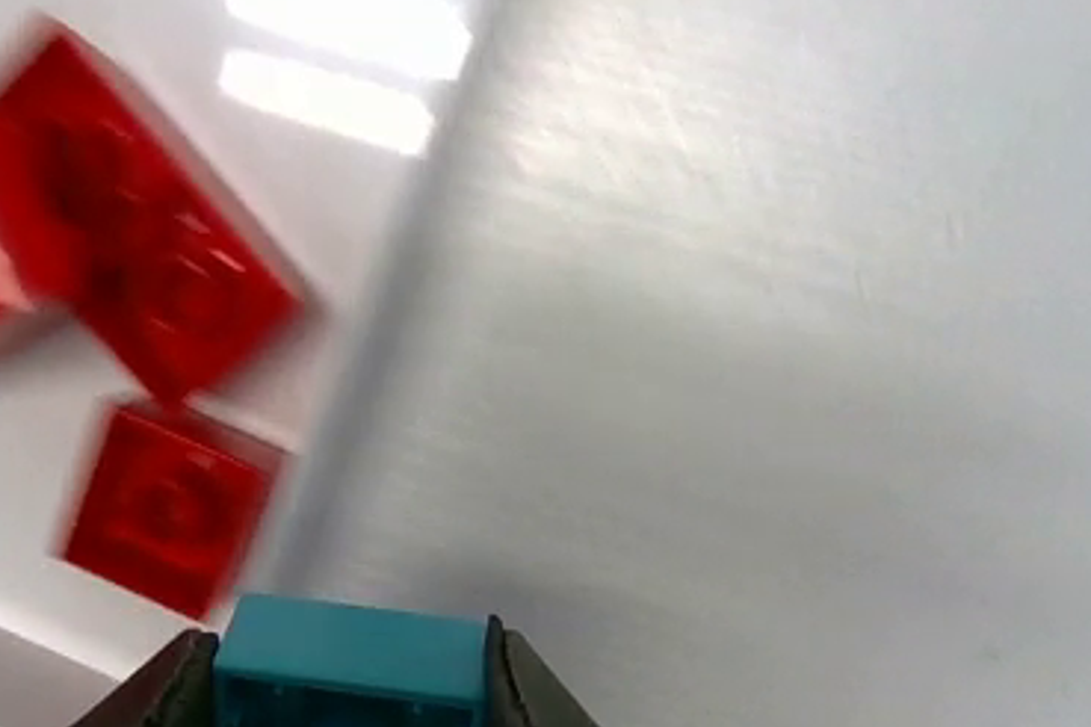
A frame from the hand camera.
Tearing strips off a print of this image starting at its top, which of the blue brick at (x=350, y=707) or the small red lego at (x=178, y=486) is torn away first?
The small red lego
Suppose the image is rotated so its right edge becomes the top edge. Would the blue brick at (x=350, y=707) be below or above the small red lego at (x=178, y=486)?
Above
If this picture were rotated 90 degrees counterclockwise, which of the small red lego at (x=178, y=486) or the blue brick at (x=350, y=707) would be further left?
The small red lego
